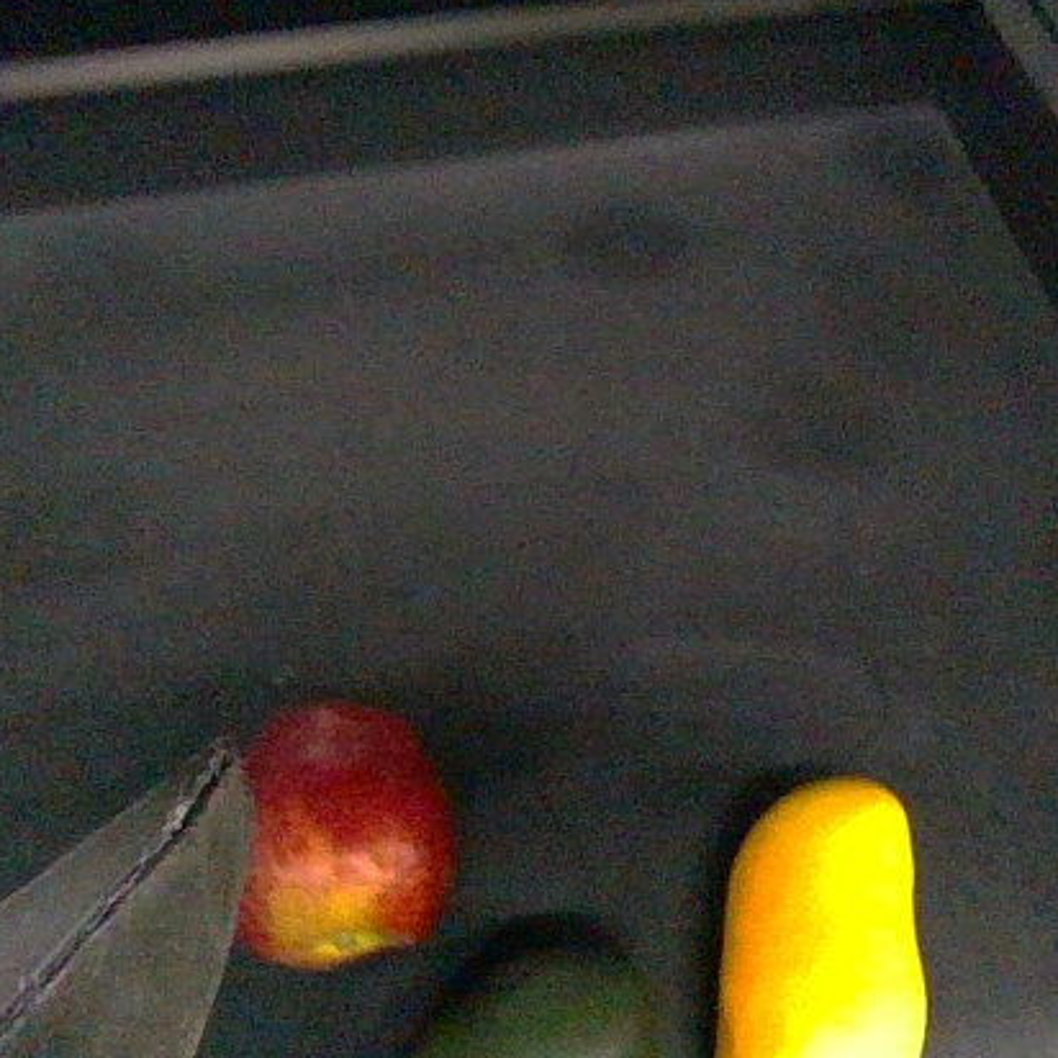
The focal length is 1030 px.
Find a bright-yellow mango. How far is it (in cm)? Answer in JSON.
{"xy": [823, 964], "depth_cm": 30.9}
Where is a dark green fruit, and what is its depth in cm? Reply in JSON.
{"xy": [517, 1054], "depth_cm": 29.7}
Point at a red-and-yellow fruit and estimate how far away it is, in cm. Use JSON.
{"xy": [342, 833], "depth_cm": 30.9}
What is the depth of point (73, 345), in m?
0.510
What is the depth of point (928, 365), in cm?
49.8
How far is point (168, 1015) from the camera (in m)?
0.081
